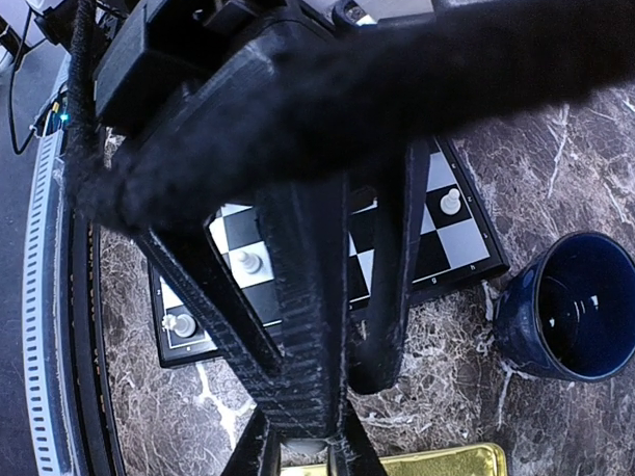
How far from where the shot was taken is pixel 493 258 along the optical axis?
0.245 m

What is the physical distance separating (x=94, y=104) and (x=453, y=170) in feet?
0.856

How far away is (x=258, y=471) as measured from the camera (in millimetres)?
60

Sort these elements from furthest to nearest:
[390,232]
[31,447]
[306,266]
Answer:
[31,447] > [390,232] > [306,266]

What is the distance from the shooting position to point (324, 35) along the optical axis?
0.074 meters

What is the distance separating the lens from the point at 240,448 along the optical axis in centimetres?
6.7

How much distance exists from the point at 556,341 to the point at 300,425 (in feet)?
0.792

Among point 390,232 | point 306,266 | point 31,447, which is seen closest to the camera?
point 306,266

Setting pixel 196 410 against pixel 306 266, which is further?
pixel 196 410

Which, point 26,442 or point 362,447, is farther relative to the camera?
point 26,442

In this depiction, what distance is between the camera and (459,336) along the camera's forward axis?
24.6 cm

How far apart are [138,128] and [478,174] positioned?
0.917ft

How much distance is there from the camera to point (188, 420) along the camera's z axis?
248 millimetres

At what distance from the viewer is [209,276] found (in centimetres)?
8.2

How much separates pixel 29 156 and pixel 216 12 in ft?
1.669

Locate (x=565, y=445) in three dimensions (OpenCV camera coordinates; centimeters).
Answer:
(19.7, 16.2, 20.1)

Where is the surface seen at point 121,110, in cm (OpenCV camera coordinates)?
(-4.6, -3.0, 7.2)

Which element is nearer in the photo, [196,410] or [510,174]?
[196,410]

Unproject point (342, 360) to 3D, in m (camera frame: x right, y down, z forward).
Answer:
(0.005, 0.025, 0.070)

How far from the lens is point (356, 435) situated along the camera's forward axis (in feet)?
0.235

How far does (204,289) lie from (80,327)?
300 millimetres

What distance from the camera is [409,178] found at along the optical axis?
0.314 feet

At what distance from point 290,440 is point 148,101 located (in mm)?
85
